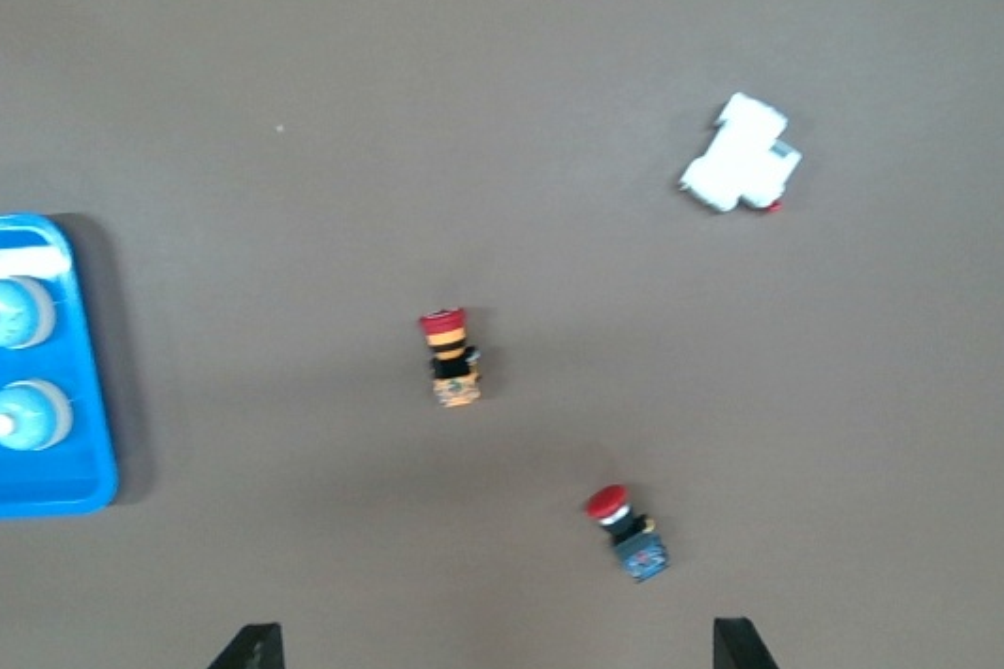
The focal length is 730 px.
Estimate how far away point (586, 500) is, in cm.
63.6
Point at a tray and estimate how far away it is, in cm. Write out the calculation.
Location: (17, 489)
Opposite edges: (30, 213), (30, 517)
Size in the image = 517 - 213 = 304 px
Actual size ≈ 27.2 cm
Distance = focal length · actual size / size in the image = 730 · 27.2 / 304 = 65.3 cm
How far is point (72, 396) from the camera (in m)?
0.656
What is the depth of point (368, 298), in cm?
61.9
